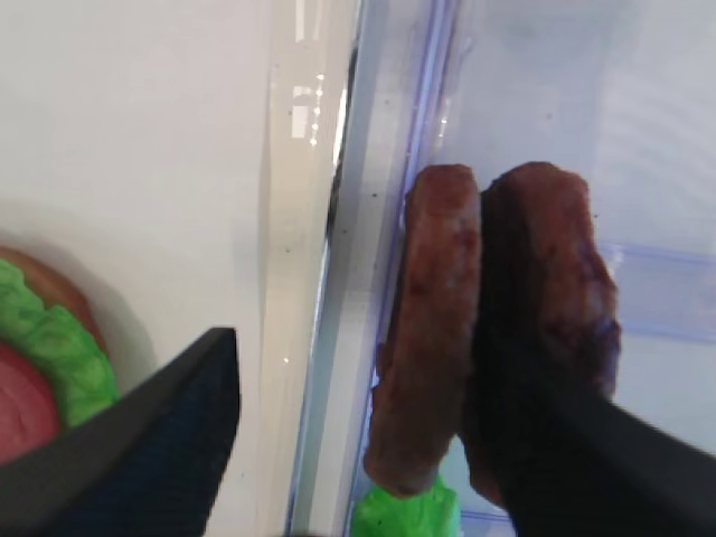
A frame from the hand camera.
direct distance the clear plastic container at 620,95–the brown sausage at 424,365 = 13 centimetres.
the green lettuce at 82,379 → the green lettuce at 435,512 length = 13 centimetres.
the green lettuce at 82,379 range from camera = 19 centimetres.
